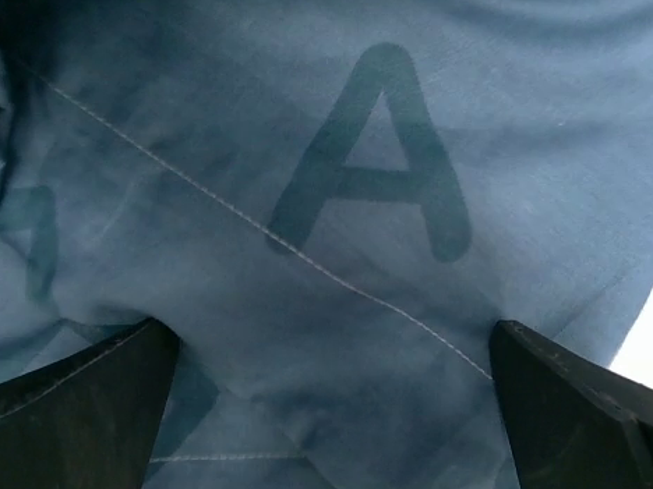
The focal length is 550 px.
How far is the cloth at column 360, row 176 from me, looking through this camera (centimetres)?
14.3 cm
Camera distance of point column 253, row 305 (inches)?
5.7 in
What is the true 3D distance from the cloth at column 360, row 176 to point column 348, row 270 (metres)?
0.025 m
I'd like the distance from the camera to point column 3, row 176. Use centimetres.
14.5 cm
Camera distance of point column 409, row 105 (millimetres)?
142 mm
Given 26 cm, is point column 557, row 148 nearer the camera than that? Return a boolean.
true
